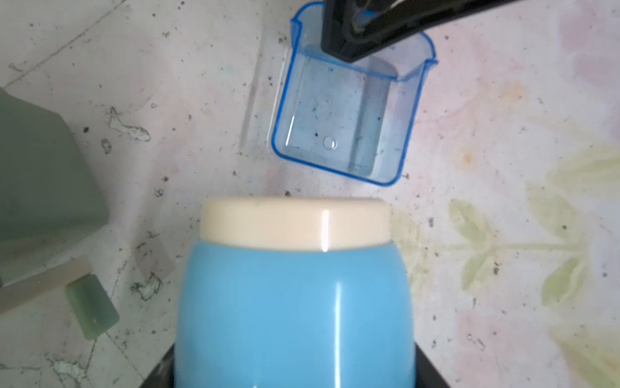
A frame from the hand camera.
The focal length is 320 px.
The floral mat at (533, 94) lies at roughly 15.4 centimeters from the camera.
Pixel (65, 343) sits 13.5 centimeters from the camera.
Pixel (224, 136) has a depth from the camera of 14.1 centimeters.
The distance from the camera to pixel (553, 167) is 15.5 centimeters.
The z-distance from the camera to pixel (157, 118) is 13.9 centimeters.
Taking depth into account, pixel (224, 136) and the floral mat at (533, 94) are 14.6 centimeters apart.
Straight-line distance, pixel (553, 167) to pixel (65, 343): 23.0 centimeters.
